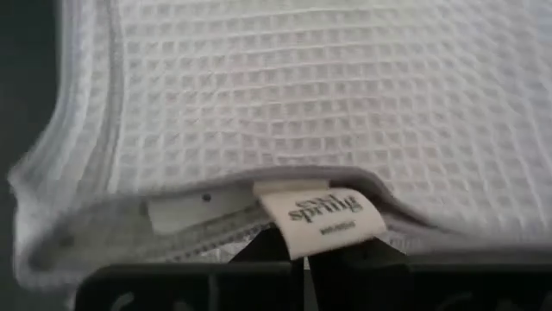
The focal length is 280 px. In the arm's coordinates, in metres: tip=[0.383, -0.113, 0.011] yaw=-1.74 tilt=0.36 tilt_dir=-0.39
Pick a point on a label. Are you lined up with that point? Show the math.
Label: pixel (329, 219)
Going straight down, the gripper lands at: (299, 202)
Gap right in the image: about 0.002 m
Gap up in the image: about 0.001 m
Image right, in the arm's axes = (cos(yaw), sin(yaw)) = (cos(-1.74), sin(-1.74)) = (-0.168, -0.986)
Image up, in the arm's axes = (-sin(yaw), cos(yaw)) = (0.986, -0.168)
Move = gap right * image right + gap up * image up = 0.002 * (-0.168, -0.986) + 0.001 * (0.986, -0.168) = (0.001, -0.002) m
Goal = tip + move = (0.383, -0.113) + (0.001, -0.002) = (0.384, -0.115) m
Distance to move = sqrt(0.001^2 + (-0.002)^2) = 0.002 m
Lined up (within 0.02 m)? 0.002 < 0.02, so yes
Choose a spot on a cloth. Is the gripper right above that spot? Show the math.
Cloth: pixel (384, 93)
Going straight down, the gripper lands at: (299, 202)
Gap right in the image: about 0.041 m
Gap up in the image: about 0.049 m
Image right, in the arm's axes = (cos(yaw), sin(yaw)) = (cos(-1.74), sin(-1.74)) = (-0.168, -0.986)
Image up, in the arm's axes = (-sin(yaw), cos(yaw)) = (0.986, -0.168)
Move = gap right * image right + gap up * image up = 0.041 * (-0.168, -0.986) + 0.049 * (0.986, -0.168) = (0.041, -0.049) m
Goal = tip + move = (0.383, -0.113) + (0.041, -0.049) = (0.424, -0.162) m
Distance to move = sqrt(0.041^2 + (-0.049)^2) = 0.064 m
Lined up (within 0.02 m)? 0.064 >= 0.02, so no
